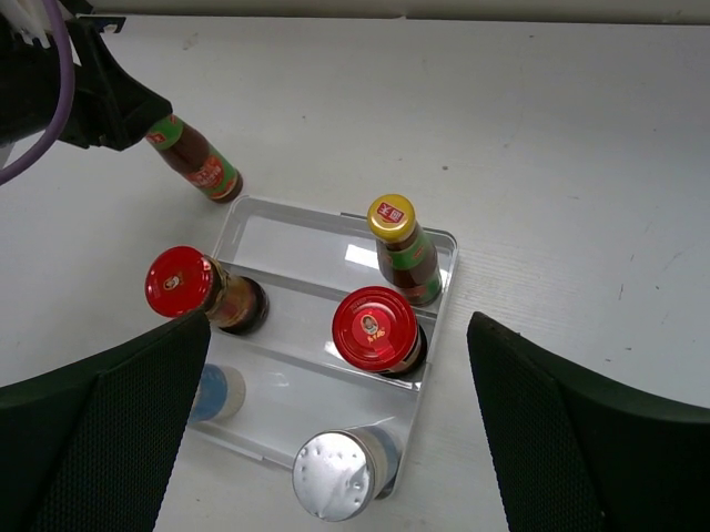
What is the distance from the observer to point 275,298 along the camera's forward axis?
1.672 feet

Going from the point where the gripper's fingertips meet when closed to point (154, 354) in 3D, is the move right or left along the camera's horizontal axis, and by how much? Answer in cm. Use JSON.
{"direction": "left", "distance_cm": 4.5}

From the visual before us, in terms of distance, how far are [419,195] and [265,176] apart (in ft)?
0.677

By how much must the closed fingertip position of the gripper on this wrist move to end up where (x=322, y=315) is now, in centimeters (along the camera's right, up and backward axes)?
(-3.1, -3.2, -34.1)

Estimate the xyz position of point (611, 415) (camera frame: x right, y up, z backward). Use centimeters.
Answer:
(4.0, -2.2, -6.7)

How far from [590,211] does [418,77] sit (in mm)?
271

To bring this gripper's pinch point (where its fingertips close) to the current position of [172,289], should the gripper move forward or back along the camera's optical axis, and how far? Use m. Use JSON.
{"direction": "forward", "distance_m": 0.236}

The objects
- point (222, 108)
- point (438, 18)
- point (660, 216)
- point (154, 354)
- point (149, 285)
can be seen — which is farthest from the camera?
point (222, 108)

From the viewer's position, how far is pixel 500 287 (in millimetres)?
458

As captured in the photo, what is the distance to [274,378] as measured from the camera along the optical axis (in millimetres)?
484

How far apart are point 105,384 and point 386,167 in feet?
1.563

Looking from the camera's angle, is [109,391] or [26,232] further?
[26,232]

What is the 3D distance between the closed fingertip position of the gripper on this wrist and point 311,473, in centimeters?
19.6

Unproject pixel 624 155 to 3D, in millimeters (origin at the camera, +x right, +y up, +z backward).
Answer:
(291, 127, -465)

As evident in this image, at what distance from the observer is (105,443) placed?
0.089 meters

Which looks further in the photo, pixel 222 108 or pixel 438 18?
pixel 222 108

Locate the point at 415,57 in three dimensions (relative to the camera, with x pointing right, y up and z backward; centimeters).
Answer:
(7.9, 28.4, -56.9)

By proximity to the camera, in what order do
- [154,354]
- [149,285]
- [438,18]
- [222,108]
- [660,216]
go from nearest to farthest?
[154,354] < [149,285] < [660,216] < [438,18] < [222,108]

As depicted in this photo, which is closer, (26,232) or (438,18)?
(438,18)

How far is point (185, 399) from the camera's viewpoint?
131 mm

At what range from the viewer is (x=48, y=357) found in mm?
574

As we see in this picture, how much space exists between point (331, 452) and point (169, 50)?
0.679 meters

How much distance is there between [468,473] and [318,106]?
1.563 ft

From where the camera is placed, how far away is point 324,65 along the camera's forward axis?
60.2cm

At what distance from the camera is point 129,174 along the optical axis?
63.2 centimetres

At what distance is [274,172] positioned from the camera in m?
0.570

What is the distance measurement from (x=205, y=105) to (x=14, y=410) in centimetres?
64.9
